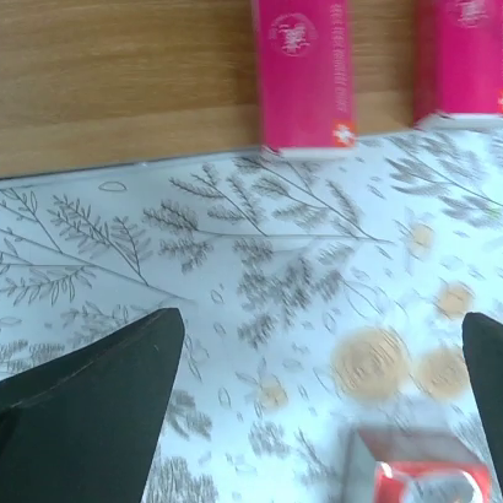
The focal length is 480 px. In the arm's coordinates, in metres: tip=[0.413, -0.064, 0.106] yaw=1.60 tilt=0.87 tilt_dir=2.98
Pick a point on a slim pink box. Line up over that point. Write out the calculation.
Slim pink box: pixel (301, 27)
Spot straight below the gripper: (284, 296)
Offset right in the image ≈ -0.001 m
Offset up in the image ≈ 0.106 m
Image right, in the arm's axes = (cos(yaw), sin(yaw)) = (cos(1.60), sin(1.60)) = (-0.029, 1.000)
Image up, in the arm's axes = (-sin(yaw), cos(yaw)) = (-1.000, -0.029)
Move = offset right · image right + offset up · image up = -0.001 · (-0.029, 1.000) + 0.106 · (-1.000, -0.029) = (-0.106, -0.004) m
New position = tip + move = (0.413, -0.064) + (-0.106, -0.004) = (0.307, -0.068) m
Distance to move = √((-0.106)² + (-0.004)²) = 0.106 m
Already lined up (within 0.02 m)? 0.106 ≥ 0.02, so no
